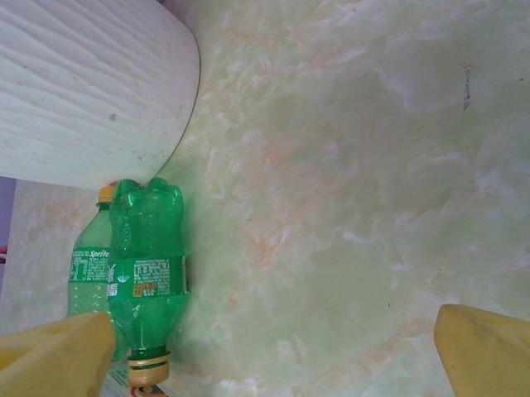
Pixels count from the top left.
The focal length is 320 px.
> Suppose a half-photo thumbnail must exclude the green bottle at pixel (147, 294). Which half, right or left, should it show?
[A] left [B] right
[B]
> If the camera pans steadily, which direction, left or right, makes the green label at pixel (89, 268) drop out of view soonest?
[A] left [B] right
[B]
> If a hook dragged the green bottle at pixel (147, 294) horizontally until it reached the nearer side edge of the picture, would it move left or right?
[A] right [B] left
[B]
